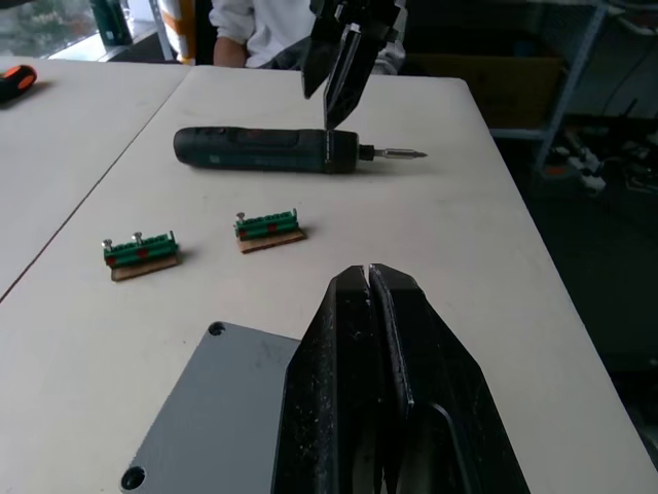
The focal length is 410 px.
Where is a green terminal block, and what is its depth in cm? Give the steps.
Position in the image: (268, 225)
Edge pixels: (234, 227), (298, 222)
Span in the image = sqrt((298 - 234)^2 + (227 - 222)^2) = 64 px
Actual span ≈ 4.8 cm
Distance from the camera = focal length * actual span / span in the image = 410 * 4.8 / 64 = 30.8 cm
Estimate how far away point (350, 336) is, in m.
0.066
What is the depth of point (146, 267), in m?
0.287
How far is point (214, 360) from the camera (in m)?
0.175
